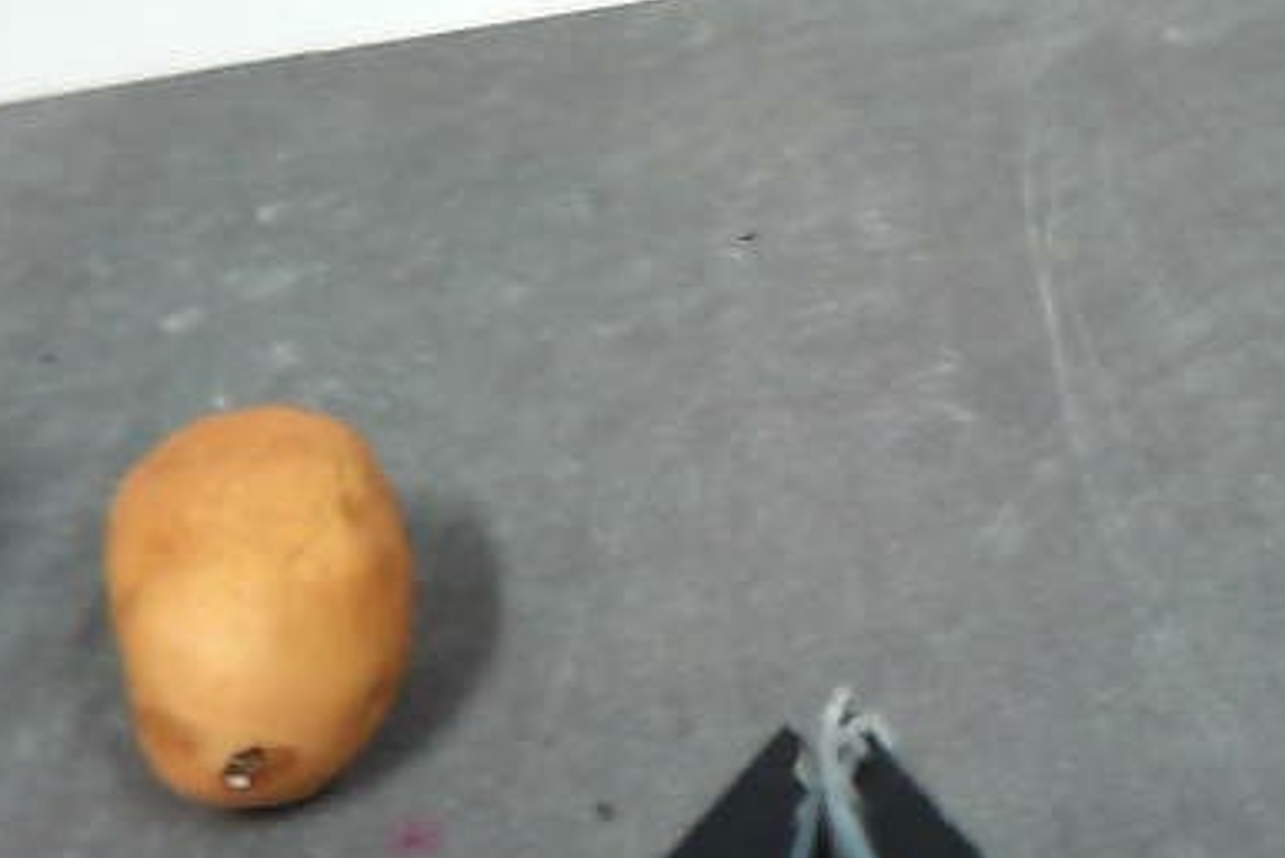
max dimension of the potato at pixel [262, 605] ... 84 millimetres
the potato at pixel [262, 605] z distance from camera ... 282 millimetres
